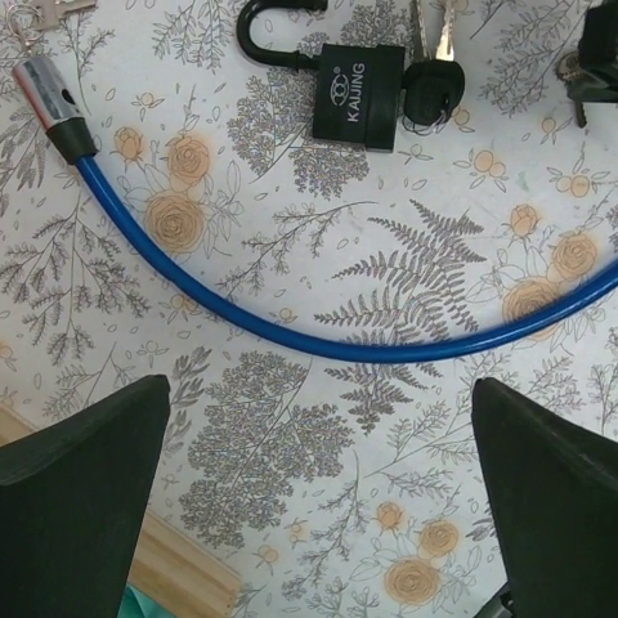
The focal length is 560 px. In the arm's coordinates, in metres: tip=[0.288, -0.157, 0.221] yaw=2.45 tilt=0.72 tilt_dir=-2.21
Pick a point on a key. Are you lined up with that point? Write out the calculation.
Key: pixel (433, 80)
Spot straight below the gripper: (338, 292)
Error right in the image ≈ 0.053 m
Error up in the image ≈ 0.124 m
Image right, in the arm's axes = (cos(yaw), sin(yaw)) = (cos(2.45), sin(2.45)) = (-0.770, 0.638)
Image up, in the arm's axes = (-sin(yaw), cos(yaw)) = (-0.638, -0.770)
Move = error right * image right + error up * image up = 0.053 * (-0.770, 0.638) + 0.124 * (-0.638, -0.770) = (-0.120, -0.062) m
New position = tip + move = (0.288, -0.157) + (-0.120, -0.062) = (0.168, -0.219) m
Length of the move = sqrt((-0.120)^2 + (-0.062)^2) = 0.135 m
Lined up (within 0.02 m)? 0.135 >= 0.02, so no
